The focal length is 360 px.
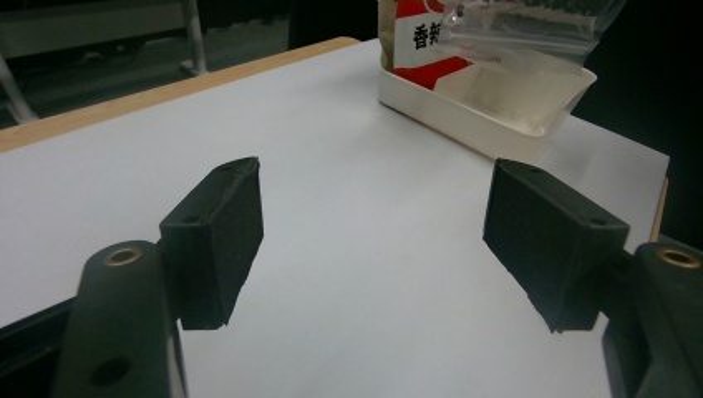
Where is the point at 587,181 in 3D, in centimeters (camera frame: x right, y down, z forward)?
(27.9, -2.1, 42.1)

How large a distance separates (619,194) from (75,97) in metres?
1.970

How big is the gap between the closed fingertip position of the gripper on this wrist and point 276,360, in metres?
0.165

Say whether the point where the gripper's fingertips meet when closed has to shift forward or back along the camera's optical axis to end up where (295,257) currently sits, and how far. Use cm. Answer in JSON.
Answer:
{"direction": "forward", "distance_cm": 17.7}

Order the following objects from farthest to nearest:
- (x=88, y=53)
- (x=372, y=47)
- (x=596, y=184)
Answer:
(x=88, y=53)
(x=372, y=47)
(x=596, y=184)

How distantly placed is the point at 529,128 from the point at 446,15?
0.190m

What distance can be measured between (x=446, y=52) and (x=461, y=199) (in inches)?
8.04

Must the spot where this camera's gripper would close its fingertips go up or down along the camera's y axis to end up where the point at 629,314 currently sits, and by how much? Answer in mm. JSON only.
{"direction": "down", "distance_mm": 27}

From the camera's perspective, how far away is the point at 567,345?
10.26 inches

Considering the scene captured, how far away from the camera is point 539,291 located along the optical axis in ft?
0.293

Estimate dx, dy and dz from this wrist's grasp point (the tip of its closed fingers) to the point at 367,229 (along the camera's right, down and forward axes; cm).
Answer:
(0.9, 3.1, 21.0)

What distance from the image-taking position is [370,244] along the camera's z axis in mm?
306

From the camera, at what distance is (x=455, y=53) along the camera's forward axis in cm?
44.3

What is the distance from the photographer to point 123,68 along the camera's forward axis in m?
1.812

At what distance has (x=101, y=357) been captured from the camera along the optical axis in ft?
0.163

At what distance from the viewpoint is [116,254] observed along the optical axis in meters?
0.072

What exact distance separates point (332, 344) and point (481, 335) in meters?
0.107

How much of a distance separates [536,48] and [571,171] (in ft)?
0.496

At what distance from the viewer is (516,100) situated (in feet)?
1.604

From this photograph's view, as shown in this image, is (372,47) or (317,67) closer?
(317,67)

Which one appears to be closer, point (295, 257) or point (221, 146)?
point (295, 257)

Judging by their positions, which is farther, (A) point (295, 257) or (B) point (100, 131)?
(B) point (100, 131)

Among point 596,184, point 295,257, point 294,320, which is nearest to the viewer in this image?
point 294,320

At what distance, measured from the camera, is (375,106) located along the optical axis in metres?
0.488

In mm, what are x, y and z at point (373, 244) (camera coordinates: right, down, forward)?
(19, 38, 306)

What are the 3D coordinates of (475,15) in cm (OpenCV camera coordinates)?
(13.6, -20.2, 39.4)

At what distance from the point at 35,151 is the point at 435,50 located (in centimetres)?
44.0
